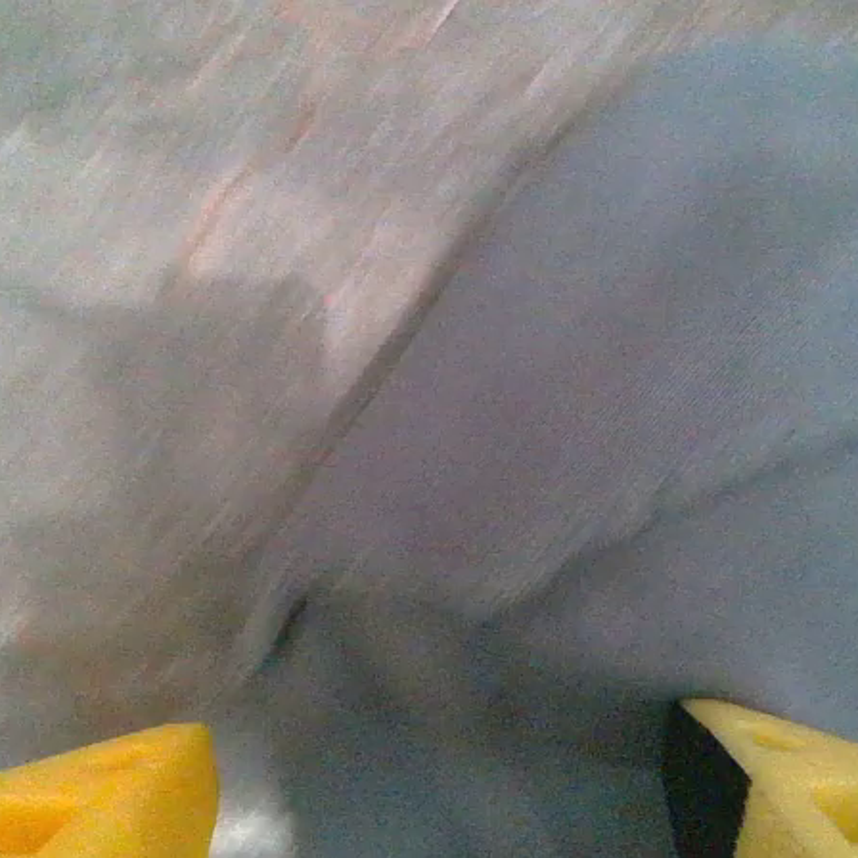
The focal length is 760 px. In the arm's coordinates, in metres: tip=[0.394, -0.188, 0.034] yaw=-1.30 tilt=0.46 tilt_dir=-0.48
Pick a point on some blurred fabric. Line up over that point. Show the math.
Blurred fabric: at (745, 383)
Going straight down, the gripper lands at: (410, 698)
Gap right in the picture ≈ 0.048 m
Gap up in the picture ≈ 0.043 m
Picture right, in the arm's axes = (cos(yaw), sin(yaw)) = (cos(-1.30), sin(-1.30)) = (0.267, -0.964)
Picture up, in the arm's axes = (-sin(yaw), cos(yaw)) = (0.964, 0.267)
Move = gap right · picture right + gap up · picture up = 0.048 · (0.267, -0.964) + 0.043 · (0.964, 0.267) = (0.054, -0.035) m
Target = tip + move = (0.394, -0.188) + (0.054, -0.035) = (0.448, -0.223) m
Distance to move = √(0.054² + (-0.035)²) = 0.064 m
Lined up already (within 0.02 m)? 0.064 ≥ 0.02, so no
